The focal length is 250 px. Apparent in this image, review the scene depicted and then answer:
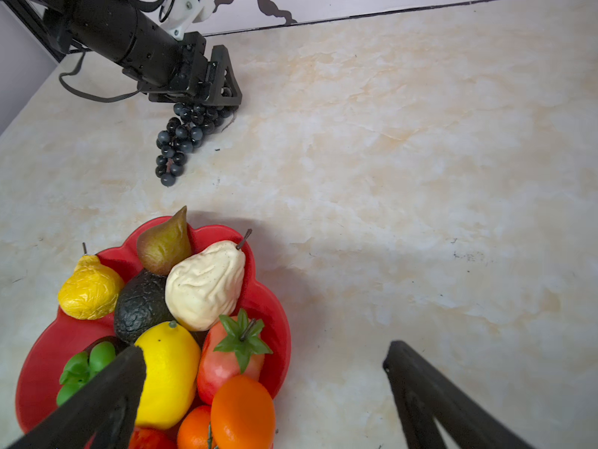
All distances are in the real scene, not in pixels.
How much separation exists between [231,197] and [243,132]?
10.9 centimetres

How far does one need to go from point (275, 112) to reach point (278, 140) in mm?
57

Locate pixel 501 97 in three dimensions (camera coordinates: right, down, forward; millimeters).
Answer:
(251, -150, 348)

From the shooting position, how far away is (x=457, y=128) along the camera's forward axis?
1.101ft

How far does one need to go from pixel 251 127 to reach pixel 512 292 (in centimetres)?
35.1

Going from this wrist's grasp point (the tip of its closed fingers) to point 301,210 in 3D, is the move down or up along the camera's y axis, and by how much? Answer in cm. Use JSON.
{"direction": "up", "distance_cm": 6.4}

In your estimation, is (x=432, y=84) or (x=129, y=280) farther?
(x=432, y=84)

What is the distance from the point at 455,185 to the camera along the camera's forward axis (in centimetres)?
30.4

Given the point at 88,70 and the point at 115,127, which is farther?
the point at 88,70

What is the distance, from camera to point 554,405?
0.220 meters

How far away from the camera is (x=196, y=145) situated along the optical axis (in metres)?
0.360

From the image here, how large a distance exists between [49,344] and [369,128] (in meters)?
0.434

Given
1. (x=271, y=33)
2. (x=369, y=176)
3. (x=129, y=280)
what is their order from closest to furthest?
(x=129, y=280) → (x=369, y=176) → (x=271, y=33)

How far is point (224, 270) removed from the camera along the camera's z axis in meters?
0.212

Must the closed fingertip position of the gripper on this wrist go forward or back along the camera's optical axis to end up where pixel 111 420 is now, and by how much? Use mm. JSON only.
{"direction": "back", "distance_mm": 21}

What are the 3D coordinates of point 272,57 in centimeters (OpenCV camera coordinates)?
(-5.0, -28.4, 44.7)

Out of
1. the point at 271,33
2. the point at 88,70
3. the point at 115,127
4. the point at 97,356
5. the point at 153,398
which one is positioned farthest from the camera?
the point at 88,70

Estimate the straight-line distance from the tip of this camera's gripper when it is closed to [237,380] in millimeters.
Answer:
98

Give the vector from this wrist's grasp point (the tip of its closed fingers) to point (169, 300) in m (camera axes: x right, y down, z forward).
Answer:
(-0.107, 0.017, 0.123)

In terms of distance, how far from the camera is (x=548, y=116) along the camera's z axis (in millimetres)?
329

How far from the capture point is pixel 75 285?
0.215 meters

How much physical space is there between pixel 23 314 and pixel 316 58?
559 mm

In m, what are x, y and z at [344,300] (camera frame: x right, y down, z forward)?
(0.043, 0.071, 0.263)

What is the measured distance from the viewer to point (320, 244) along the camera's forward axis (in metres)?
0.290

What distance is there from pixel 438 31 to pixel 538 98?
0.571ft

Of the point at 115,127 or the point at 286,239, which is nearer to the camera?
the point at 286,239

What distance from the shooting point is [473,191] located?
0.299m
